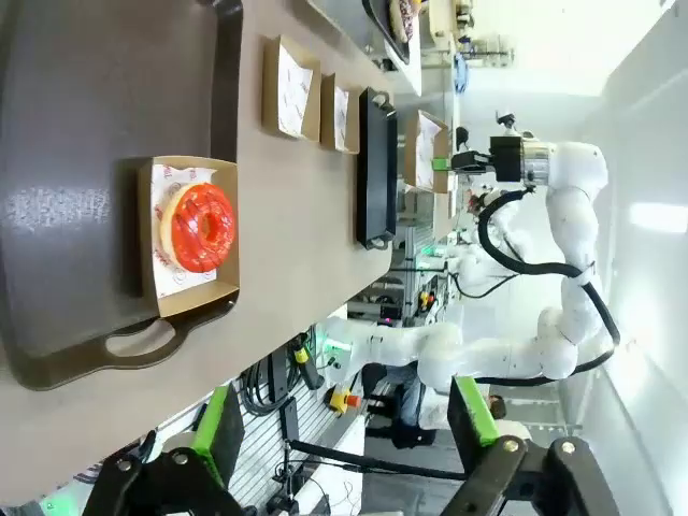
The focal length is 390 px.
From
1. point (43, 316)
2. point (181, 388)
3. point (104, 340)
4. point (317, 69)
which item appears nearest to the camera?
point (43, 316)

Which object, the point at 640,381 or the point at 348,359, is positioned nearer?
the point at 348,359

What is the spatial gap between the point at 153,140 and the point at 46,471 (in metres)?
0.324

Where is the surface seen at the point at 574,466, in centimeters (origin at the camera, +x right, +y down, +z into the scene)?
(5.9, 5.2, 7.7)

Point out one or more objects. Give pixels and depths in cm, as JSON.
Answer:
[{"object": "tray", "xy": [65, 65], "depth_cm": 22.7}]

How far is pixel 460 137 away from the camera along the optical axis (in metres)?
3.451

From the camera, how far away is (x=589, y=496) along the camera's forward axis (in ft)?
0.222

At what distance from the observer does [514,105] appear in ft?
13.099

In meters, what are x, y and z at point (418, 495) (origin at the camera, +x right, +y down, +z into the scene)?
(0.731, 2.249, 3.262)

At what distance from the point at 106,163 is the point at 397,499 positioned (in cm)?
399.2

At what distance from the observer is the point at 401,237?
8.318ft

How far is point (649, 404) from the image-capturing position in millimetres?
2030

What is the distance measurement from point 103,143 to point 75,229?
78 mm

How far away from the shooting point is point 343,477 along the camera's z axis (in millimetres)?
1163

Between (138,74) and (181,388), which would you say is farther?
(181,388)

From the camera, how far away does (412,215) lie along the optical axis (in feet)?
8.363

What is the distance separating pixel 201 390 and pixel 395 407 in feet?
10.281

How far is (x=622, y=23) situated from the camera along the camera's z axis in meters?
2.730
